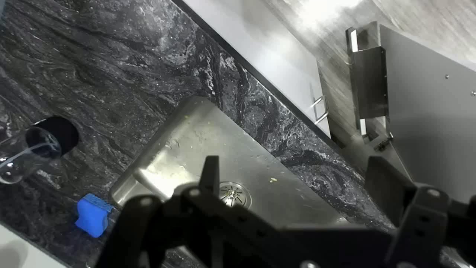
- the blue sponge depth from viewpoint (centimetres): 65.5
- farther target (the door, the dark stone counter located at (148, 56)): door
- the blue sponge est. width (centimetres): 8.6
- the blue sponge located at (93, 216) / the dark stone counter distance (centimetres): 42.8
